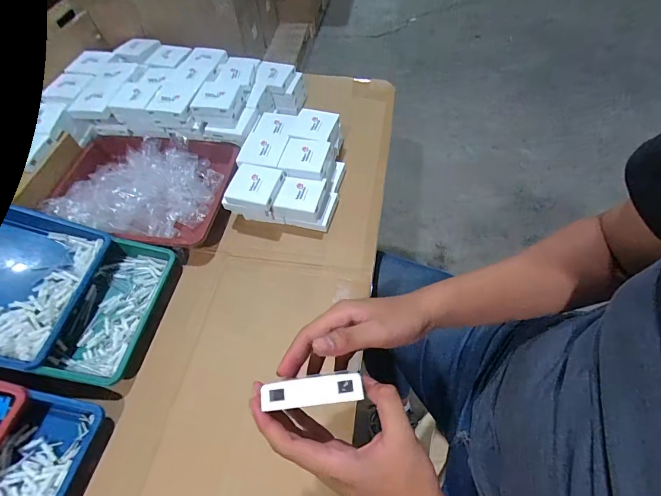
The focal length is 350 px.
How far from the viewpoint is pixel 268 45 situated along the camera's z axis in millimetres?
2080

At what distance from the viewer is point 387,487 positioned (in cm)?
27.5

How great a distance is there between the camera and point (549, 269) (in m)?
0.37

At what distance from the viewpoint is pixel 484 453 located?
345 mm

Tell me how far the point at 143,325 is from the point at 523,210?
1.65 m

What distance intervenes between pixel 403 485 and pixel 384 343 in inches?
4.35

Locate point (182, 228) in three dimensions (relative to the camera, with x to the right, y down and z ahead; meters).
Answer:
(-0.289, -0.039, 0.682)

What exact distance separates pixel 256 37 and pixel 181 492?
2185 mm

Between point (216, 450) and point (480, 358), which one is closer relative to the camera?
point (480, 358)

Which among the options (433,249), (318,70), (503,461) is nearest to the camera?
(503,461)

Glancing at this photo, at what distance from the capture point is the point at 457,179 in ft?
6.45

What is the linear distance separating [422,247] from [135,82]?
118.5cm

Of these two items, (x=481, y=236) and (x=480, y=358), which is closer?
(x=480, y=358)

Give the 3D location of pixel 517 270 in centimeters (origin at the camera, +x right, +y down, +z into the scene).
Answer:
(19.9, 2.4, 37.2)

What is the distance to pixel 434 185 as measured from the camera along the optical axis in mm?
1927

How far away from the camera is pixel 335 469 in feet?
0.90

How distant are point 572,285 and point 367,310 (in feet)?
0.74

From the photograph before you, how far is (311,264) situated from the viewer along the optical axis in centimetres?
63.9

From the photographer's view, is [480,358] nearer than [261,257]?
Yes

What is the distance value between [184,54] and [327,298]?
658 mm

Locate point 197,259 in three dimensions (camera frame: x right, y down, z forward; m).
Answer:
(-0.249, 0.022, 0.655)

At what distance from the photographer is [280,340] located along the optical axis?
1.939ft

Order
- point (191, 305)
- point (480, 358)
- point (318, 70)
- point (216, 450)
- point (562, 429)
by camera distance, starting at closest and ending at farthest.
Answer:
point (562, 429)
point (480, 358)
point (216, 450)
point (191, 305)
point (318, 70)
